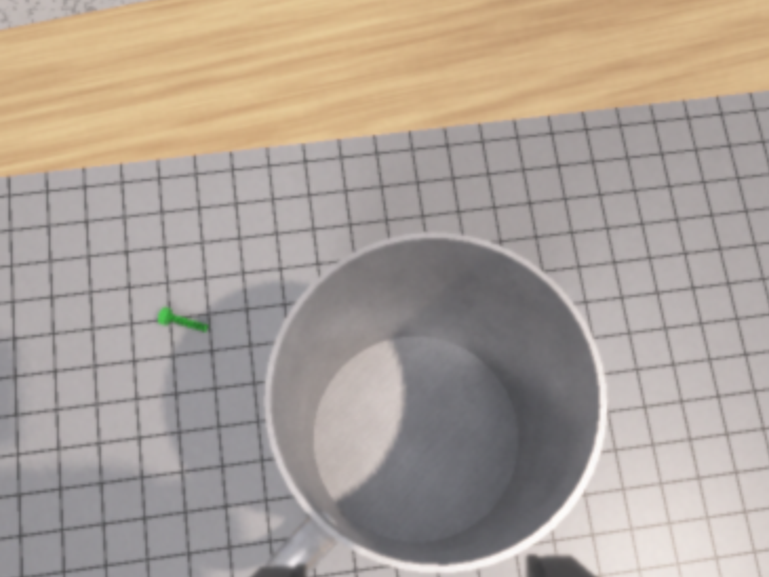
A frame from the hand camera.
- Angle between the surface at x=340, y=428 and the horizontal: 0°
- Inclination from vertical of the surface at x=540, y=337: 1°
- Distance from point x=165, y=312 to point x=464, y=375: 12.4 cm
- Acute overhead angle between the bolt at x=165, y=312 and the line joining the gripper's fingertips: 19°
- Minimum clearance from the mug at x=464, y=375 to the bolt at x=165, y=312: 5.4 cm
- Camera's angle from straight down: 17°
